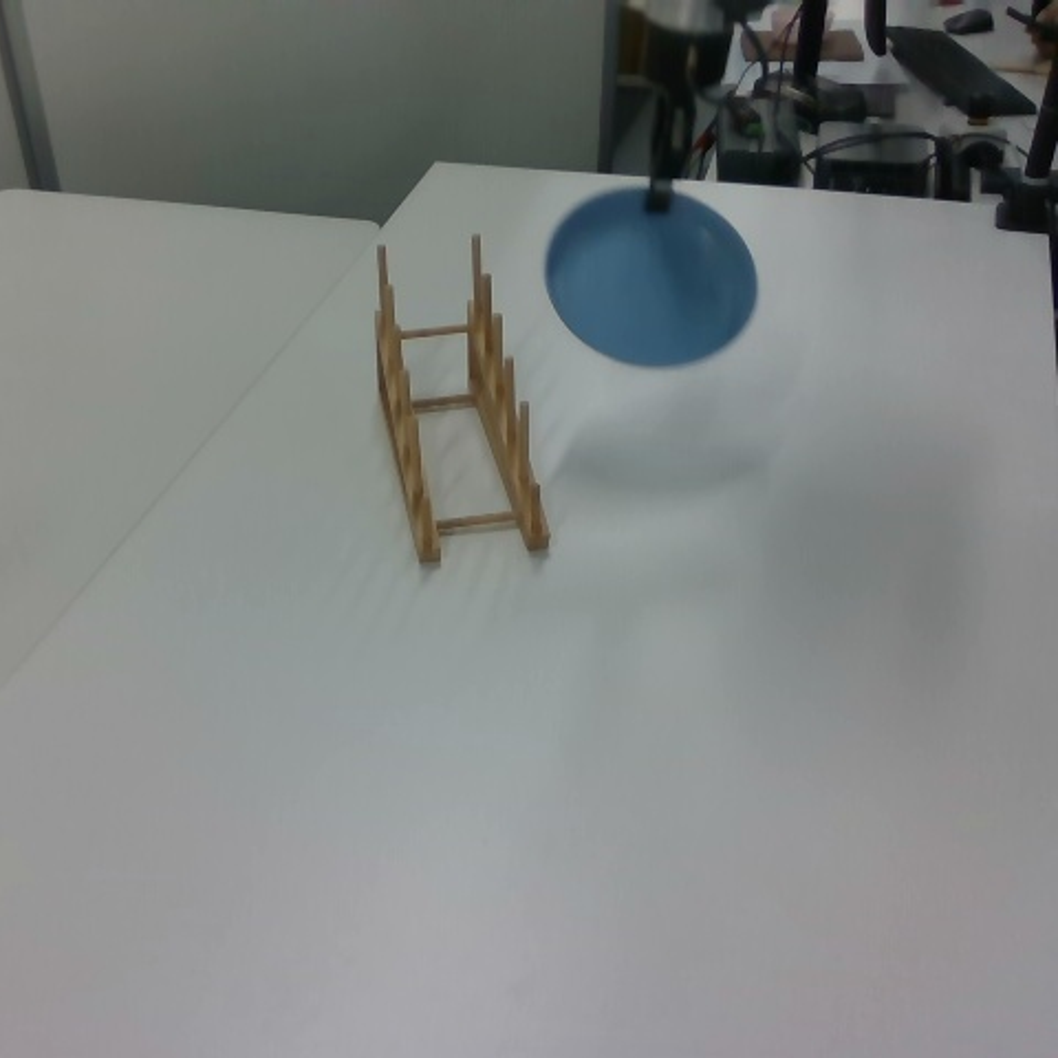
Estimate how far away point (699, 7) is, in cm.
112.2
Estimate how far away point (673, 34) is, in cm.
116.1
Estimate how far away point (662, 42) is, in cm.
116.1
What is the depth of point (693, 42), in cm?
117.5
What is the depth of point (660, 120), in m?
1.214
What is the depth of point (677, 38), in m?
1.153
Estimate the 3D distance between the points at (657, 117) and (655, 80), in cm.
4.0
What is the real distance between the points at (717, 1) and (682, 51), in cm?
12.7
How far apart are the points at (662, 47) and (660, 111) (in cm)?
6.2
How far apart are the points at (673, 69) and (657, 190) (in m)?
0.125
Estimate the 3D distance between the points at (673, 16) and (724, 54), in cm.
6.3
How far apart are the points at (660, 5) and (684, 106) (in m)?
0.091
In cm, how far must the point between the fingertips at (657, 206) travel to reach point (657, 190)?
2.8
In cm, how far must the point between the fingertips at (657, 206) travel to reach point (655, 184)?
2.9
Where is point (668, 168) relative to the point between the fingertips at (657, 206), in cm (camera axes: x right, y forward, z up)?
-0.3, -5.8, 2.0
